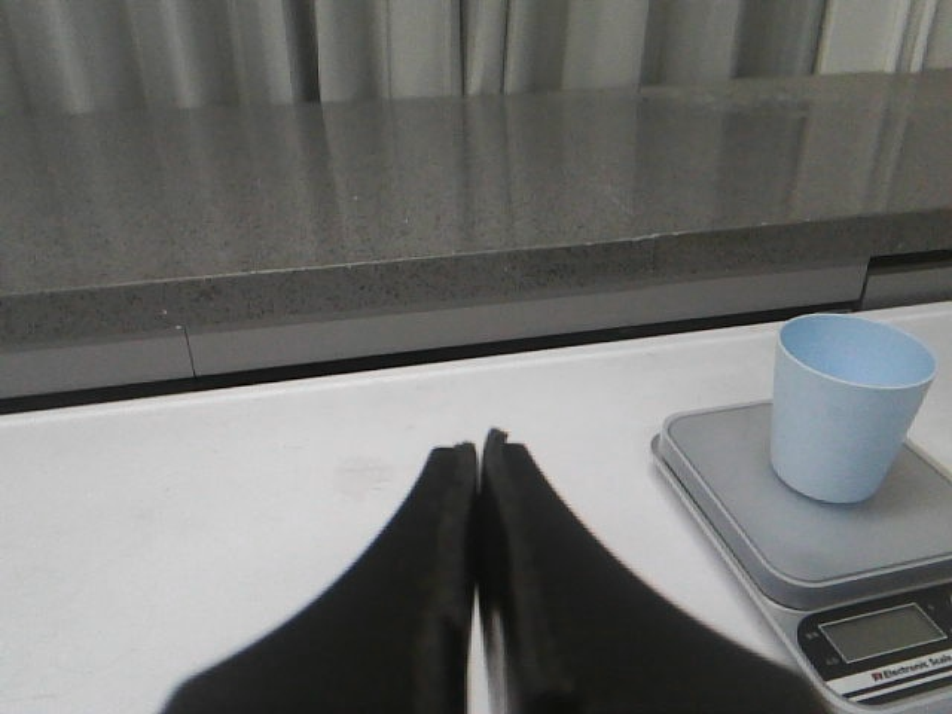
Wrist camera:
So how long's the cup?
A. 17.2 cm
B. 10.4 cm
Answer:
B. 10.4 cm
Could you work out the distance between the scale at pixel <851, 580> and the cup at pixel <824, 405>?
A. 8.5 cm
B. 14.4 cm
Answer:
A. 8.5 cm
i need the depth for the scale
A. 18.7 cm
B. 35.5 cm
Answer:
B. 35.5 cm
